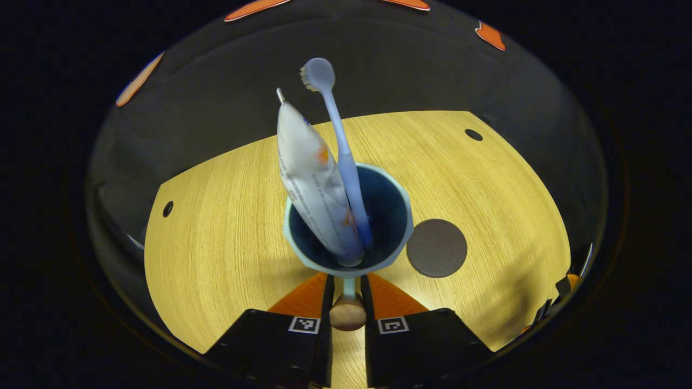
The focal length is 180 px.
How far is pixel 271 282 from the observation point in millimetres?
221

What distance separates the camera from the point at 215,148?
0.319m

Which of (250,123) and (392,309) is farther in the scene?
(250,123)

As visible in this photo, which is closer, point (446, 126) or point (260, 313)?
point (260, 313)

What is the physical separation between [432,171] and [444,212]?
101 mm

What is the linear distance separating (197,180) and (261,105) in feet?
0.996

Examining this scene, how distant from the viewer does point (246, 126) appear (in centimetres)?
30.2

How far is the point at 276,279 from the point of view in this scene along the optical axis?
0.225 metres

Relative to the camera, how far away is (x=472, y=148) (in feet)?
1.139

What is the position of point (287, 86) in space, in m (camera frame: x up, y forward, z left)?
(0.232, 0.240, 0.104)

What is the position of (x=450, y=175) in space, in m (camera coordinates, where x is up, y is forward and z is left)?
(0.054, 0.305, -0.217)

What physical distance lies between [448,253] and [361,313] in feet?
0.684

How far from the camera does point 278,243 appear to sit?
25.9 cm

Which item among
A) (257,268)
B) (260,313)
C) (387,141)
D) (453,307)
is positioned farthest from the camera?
(387,141)

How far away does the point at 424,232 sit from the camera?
24.0cm

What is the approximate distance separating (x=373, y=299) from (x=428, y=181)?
274 mm

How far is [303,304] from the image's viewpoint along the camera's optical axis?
3.30 inches

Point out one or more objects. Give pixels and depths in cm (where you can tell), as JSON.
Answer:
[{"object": "pale blue faceted cup", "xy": [402, 237]}, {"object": "blue toothbrush", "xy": [348, 168]}, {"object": "round dark brown coaster", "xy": [437, 248], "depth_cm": 22.5}]
